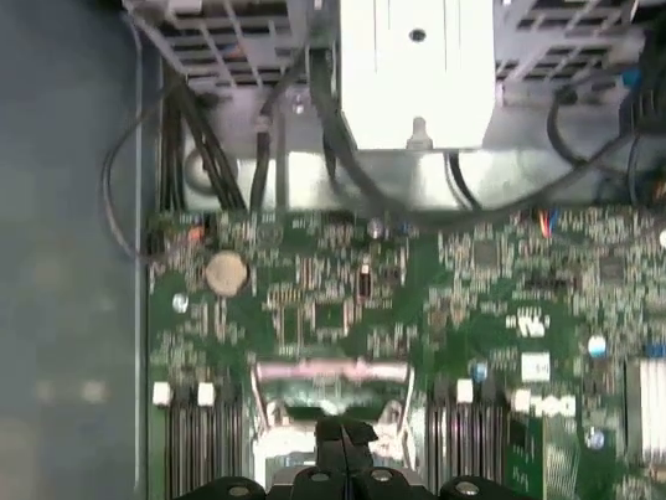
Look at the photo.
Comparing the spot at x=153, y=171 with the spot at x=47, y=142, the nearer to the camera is the spot at x=47, y=142.
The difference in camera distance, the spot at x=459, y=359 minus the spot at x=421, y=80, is 0.078 m.
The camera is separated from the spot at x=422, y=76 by 0.156 m.
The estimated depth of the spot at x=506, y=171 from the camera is 0.250 m.
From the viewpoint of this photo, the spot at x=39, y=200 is 0.151 m away.
